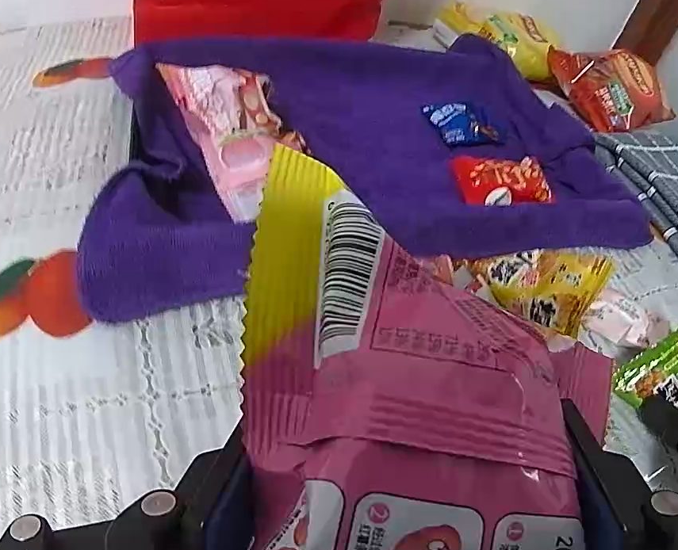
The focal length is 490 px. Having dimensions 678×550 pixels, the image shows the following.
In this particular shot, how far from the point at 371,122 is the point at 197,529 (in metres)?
0.33

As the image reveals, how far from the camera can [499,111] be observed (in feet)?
1.33

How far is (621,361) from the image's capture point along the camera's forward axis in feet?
0.84

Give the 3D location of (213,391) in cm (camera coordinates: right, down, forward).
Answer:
(-5.6, 5.0, 20.6)

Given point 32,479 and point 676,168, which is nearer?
point 32,479

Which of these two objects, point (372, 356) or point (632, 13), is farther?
point (632, 13)

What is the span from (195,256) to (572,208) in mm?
227

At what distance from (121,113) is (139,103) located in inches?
2.27

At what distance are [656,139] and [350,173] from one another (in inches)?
14.02

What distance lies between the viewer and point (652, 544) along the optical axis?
0.06m

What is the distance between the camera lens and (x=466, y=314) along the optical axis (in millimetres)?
99

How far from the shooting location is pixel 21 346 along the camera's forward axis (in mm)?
196

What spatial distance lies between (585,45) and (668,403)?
0.63m

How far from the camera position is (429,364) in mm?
88

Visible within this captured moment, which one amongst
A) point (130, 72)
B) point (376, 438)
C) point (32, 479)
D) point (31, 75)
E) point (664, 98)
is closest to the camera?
point (376, 438)

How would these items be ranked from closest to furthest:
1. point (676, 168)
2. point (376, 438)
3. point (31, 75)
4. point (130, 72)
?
point (376, 438)
point (130, 72)
point (31, 75)
point (676, 168)

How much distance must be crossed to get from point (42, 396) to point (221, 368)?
8.7 cm

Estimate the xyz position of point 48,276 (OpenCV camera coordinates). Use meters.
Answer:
(-0.151, 0.000, 0.220)

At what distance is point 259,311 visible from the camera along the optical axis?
94 millimetres

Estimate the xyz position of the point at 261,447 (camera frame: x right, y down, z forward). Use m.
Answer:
(-0.016, 0.033, 0.090)

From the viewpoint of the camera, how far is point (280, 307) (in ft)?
0.31

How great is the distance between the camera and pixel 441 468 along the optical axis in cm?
7.6

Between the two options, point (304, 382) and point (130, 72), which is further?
point (130, 72)
